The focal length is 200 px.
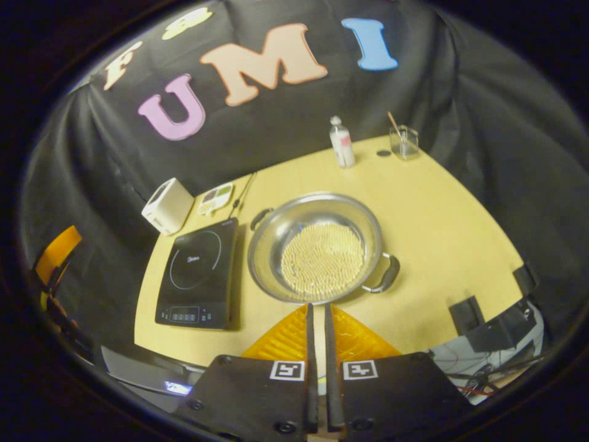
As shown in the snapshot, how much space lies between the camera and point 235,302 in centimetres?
41.8

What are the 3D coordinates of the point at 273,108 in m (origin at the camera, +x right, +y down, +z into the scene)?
(-0.090, -0.468, 0.616)

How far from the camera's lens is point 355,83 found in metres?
0.541

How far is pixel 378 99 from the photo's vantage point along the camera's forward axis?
1.927 ft

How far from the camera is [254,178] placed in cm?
81.8

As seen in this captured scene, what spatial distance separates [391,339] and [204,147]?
0.913 metres

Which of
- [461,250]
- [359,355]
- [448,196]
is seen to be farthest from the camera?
[448,196]

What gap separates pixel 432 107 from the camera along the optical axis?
582 mm

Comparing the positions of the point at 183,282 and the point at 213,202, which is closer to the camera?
the point at 183,282

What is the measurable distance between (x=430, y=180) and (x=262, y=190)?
0.580 metres

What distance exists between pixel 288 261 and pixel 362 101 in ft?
2.315

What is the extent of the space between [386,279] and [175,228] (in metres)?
0.813

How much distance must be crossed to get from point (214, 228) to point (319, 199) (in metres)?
0.328

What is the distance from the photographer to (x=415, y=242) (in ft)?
1.193

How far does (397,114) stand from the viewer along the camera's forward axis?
63.5 cm

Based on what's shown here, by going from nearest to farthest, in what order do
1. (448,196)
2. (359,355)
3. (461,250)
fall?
(359,355) → (461,250) → (448,196)

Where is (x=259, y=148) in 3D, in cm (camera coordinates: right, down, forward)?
(-14.7, -33.5, 75.1)

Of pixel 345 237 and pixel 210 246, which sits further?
pixel 210 246

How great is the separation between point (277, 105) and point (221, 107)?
8.25 inches

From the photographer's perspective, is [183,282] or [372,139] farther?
[372,139]

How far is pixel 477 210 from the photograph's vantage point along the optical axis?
33.9 cm

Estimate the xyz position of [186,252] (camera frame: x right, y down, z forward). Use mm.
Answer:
(-329, 104, 526)

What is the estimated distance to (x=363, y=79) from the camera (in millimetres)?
523
